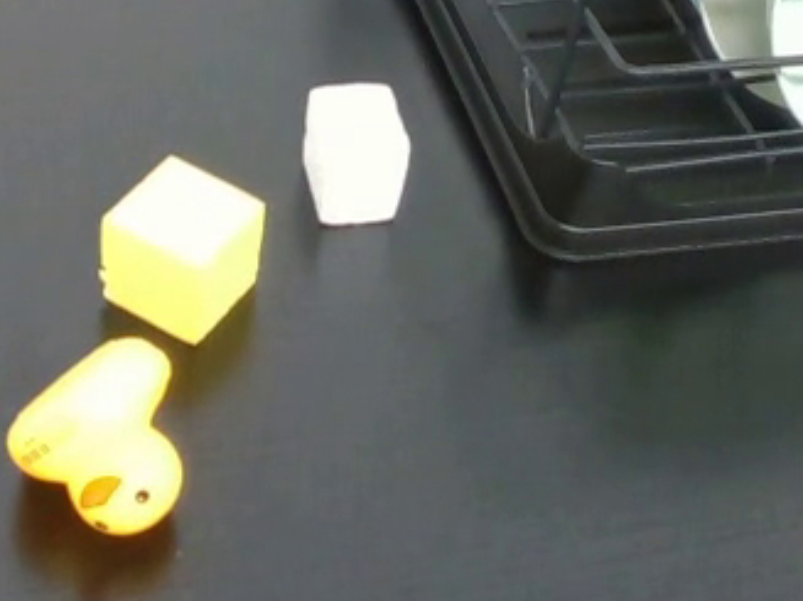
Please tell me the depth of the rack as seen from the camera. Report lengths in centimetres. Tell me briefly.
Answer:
The rack has a depth from the camera of 51.2 cm.
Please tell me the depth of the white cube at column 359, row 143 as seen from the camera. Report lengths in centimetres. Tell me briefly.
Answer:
The white cube at column 359, row 143 has a depth from the camera of 50.4 cm.
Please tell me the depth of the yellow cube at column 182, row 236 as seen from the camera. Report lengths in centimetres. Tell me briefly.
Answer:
The yellow cube at column 182, row 236 has a depth from the camera of 45.2 cm.
